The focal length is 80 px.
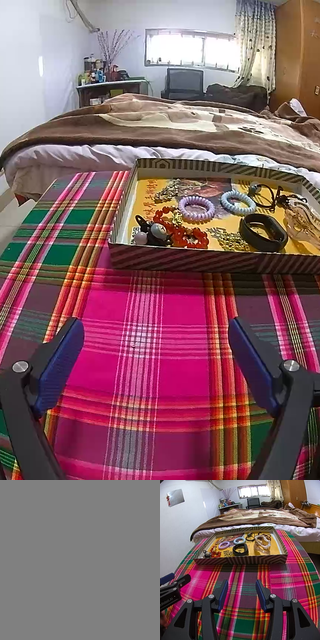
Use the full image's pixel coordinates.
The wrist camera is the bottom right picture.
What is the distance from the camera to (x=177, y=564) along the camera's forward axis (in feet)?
3.409

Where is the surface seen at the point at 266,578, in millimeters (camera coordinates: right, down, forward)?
(67, 45, 178)

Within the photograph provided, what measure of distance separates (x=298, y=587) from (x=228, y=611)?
0.173 m

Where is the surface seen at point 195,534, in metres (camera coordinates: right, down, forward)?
(-0.527, -0.304, 0.755)

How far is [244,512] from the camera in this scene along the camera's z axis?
1.166m

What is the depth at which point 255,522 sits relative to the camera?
0.655m

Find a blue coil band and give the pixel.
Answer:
[239, 540]

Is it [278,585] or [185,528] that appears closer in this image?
[278,585]

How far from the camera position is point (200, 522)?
1.525 meters

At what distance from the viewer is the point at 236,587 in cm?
17.7

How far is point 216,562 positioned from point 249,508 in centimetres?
266.0

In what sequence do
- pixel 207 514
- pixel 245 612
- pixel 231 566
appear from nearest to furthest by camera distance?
pixel 245 612
pixel 231 566
pixel 207 514

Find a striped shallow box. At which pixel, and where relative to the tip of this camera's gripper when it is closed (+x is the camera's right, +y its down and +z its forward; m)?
(241, 560), offset (0.002, -0.039, 0.088)

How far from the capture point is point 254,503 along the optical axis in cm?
205.0

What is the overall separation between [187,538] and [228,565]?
1.521 m

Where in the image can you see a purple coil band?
(224, 545)

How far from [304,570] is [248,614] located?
0.642ft

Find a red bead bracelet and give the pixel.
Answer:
(214, 552)

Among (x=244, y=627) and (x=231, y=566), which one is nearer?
(x=244, y=627)

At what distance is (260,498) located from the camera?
6.280ft

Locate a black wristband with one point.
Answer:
(240,550)

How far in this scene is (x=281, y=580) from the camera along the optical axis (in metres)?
0.164

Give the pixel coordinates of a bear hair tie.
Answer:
(207, 553)
